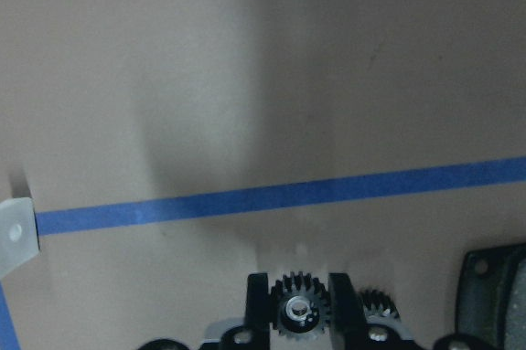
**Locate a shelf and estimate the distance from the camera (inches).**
no shelf in this image

**Give a pixel on a gear, and its distance along the optical axis in inches.**
(299, 312), 5.8 in

